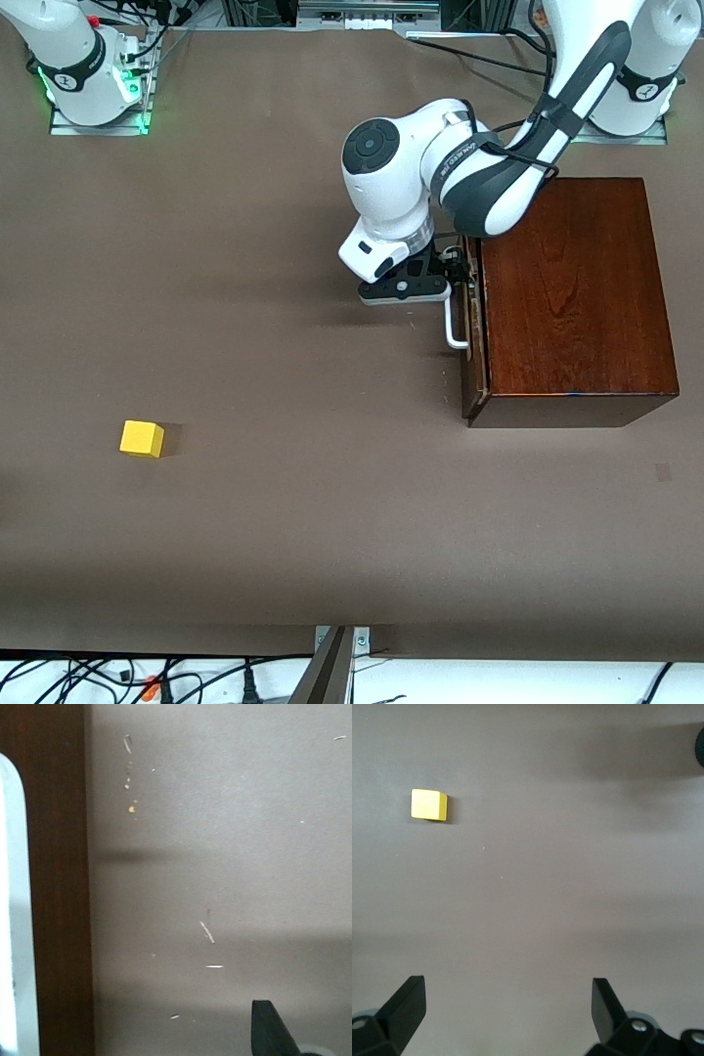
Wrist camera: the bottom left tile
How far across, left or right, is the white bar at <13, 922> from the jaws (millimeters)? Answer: left 38 millimeters
